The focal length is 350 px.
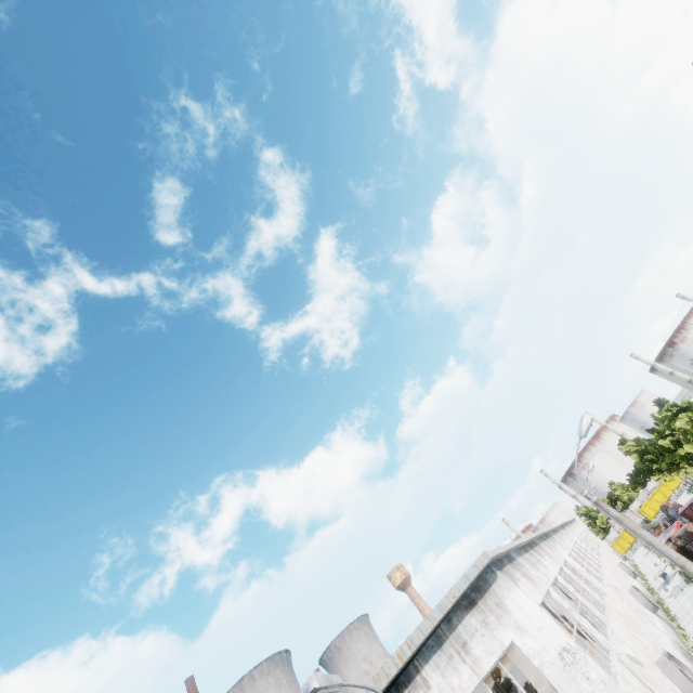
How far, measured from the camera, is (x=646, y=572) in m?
47.6

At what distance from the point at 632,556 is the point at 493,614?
7591 centimetres

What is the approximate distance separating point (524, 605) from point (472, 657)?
2709 mm

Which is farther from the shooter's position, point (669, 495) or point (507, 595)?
point (669, 495)

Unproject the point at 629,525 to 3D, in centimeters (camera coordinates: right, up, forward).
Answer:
(892, -564, 1091)

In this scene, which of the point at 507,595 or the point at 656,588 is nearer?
the point at 507,595

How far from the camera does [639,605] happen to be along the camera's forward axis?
88.4 feet

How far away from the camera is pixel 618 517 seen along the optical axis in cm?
1112

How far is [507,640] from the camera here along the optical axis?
1211 centimetres

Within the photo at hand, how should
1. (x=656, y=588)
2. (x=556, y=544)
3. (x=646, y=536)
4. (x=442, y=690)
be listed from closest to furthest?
1. (x=646, y=536)
2. (x=442, y=690)
3. (x=556, y=544)
4. (x=656, y=588)

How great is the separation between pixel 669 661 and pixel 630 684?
21.3ft

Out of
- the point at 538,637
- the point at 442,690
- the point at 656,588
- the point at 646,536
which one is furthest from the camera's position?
the point at 656,588

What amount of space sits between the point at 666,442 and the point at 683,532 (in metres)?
19.7

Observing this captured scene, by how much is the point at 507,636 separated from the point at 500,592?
49.5 inches

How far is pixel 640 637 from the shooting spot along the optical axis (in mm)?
18344

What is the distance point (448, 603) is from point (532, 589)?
3741mm

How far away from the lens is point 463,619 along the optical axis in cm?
1298

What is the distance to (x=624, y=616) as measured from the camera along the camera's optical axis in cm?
2019

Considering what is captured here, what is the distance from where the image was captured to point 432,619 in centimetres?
1300

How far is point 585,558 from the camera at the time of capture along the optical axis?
31625 millimetres

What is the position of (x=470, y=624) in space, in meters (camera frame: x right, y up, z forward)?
(4.59, -10.29, 12.84)

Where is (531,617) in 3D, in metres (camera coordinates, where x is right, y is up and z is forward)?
(6.38, -9.38, 11.98)

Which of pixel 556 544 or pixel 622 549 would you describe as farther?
pixel 622 549
